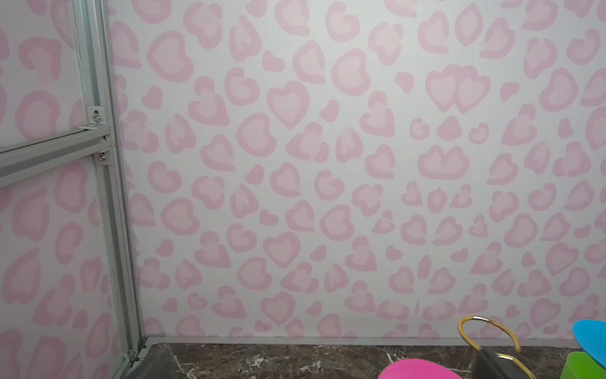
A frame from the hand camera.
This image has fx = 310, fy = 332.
I'm trying to tell which is farther from the camera, the spot at column 46, row 43 or the spot at column 492, row 251.
The spot at column 492, row 251.
ok so the spot at column 70, row 47 and the spot at column 161, row 287, which one is further away from the camera in this shot
The spot at column 161, row 287.
Check whether the distance from the camera to the spot at column 21, row 124 exceeds 60 cm.
Nope.
Range to the spot at column 604, row 28? No need to be exact.
51 cm.
Find the depth of the spot at column 66, row 127. No need to be exact.
47 cm.
